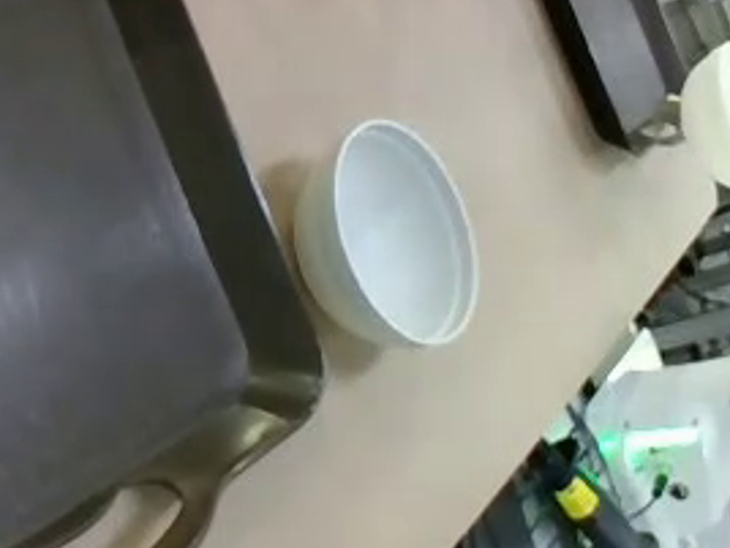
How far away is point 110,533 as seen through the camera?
35.6cm

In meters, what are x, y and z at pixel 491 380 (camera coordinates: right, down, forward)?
(0.076, 0.064, 0.591)

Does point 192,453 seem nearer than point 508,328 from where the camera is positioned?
Yes

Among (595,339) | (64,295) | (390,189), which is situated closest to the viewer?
(64,295)

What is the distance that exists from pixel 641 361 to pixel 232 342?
79.9 centimetres

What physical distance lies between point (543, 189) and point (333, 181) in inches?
12.21

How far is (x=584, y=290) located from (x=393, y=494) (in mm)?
296

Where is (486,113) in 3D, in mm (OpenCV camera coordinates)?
(83, -110, 665)

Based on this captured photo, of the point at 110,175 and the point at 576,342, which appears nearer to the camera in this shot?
the point at 110,175

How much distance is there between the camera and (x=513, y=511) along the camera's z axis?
2.741 ft

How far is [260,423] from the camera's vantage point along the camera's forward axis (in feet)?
1.335

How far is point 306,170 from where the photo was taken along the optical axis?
19.52 inches

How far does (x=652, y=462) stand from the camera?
1.053 m

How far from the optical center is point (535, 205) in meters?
0.695

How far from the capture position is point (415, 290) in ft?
1.658

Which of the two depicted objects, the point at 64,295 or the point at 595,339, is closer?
the point at 64,295

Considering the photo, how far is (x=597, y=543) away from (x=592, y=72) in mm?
458

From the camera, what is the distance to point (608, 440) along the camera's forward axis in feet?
3.399

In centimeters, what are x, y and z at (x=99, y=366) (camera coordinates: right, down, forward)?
(-10.1, 3.6, 36.7)

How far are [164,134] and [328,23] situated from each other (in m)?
0.162

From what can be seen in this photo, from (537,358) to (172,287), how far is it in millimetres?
313

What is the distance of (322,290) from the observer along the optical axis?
450 mm

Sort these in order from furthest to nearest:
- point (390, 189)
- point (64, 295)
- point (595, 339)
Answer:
point (595, 339) > point (390, 189) > point (64, 295)
